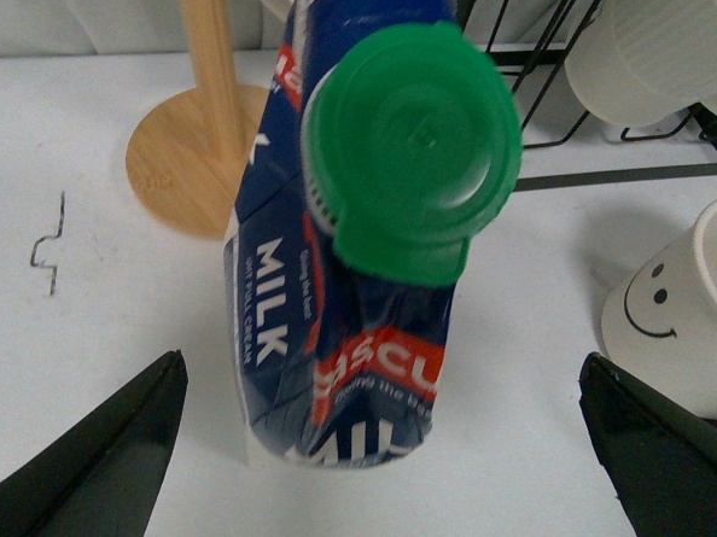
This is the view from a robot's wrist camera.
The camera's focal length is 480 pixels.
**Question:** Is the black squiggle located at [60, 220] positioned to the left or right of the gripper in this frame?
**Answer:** Left, that's it.

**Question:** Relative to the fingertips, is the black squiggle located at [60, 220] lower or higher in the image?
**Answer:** In the image, the black squiggle located at [60, 220] appears higher than the fingertips.

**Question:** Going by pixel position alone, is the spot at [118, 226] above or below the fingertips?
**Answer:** The spot at [118, 226] appears above the fingertips in the 2D image.

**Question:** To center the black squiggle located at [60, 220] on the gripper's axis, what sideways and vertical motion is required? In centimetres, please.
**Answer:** It's 17.2 centimetres to the left and 5.7 centimetres down in the gripper's frame.

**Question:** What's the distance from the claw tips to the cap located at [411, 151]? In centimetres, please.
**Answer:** 5.3 centimetres away.

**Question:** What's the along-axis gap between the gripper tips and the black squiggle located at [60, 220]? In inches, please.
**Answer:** Close to 7.2 inches.

